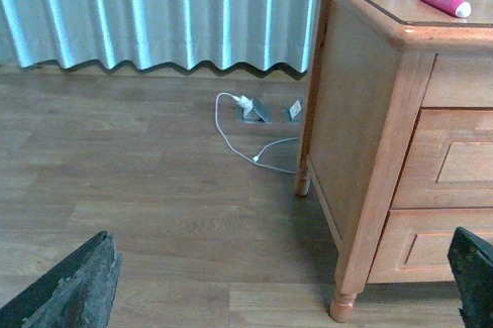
(1) Is the gripper more to the left than the pink marker is? Answer in JSON.
Solution: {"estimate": true}
(2) the top drawer at pixel (465,80) less than 800 mm from the end effector fingertips
Answer in JSON.
Solution: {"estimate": true}
(3) If we only count the gripper's forward direction, how far is the pink marker from the fingertips? Report lengths in millimetres. Answer in JSON.
Solution: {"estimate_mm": 374}
